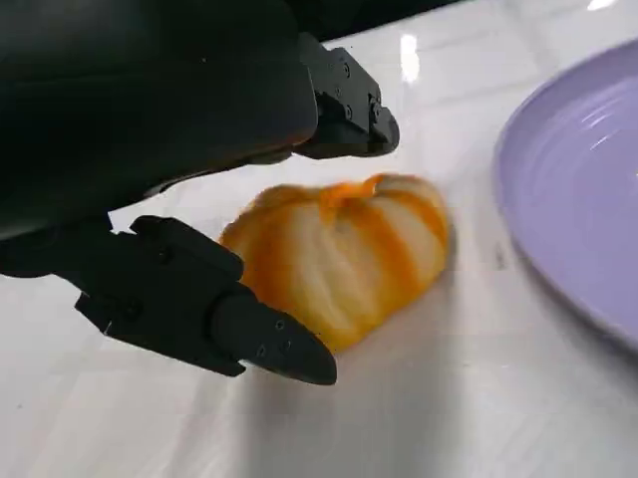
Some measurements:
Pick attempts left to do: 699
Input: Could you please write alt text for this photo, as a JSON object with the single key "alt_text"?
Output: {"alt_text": "Black robot gripper with its jaws around a puffy orange and cream striped object on a shiny white surface, beside a light purple plate."}
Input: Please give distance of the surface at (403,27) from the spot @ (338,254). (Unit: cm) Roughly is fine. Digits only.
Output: 32
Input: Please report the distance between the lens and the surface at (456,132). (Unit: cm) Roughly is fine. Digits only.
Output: 23
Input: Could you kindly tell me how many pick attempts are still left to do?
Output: 699 pick attempts
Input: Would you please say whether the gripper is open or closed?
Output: Open
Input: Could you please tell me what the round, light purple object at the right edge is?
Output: A plate
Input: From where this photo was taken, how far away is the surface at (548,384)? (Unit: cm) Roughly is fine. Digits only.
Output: 13
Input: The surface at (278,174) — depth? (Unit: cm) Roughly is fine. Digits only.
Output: 27
